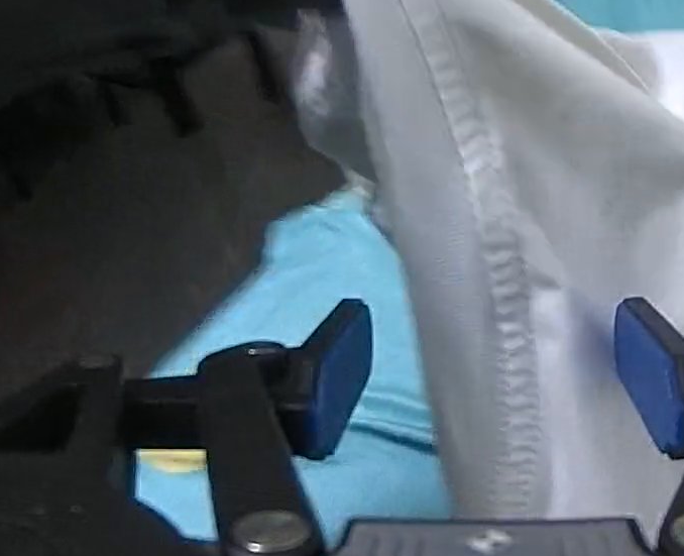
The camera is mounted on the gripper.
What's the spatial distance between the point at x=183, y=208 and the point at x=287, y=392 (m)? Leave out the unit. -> 1.358
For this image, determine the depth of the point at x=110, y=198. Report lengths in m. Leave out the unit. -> 1.562
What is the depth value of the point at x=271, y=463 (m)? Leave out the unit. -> 0.076
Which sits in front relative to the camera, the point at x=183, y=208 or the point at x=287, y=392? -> point at x=287, y=392
